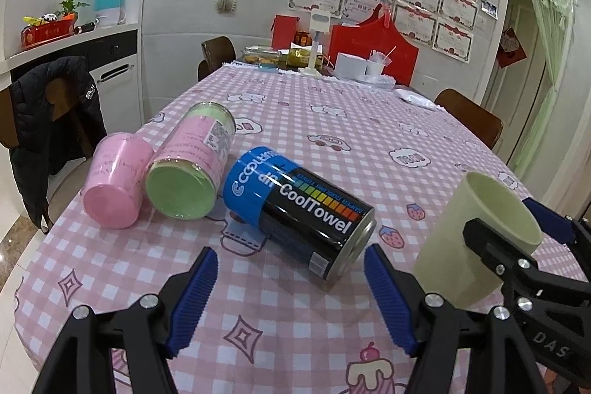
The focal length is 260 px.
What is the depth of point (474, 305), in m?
0.18
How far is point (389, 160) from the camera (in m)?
0.38
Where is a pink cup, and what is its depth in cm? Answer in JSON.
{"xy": [112, 193], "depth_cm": 16.7}
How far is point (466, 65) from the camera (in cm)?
116.1
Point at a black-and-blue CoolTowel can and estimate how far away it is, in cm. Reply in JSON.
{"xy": [323, 227], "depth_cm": 16.2}
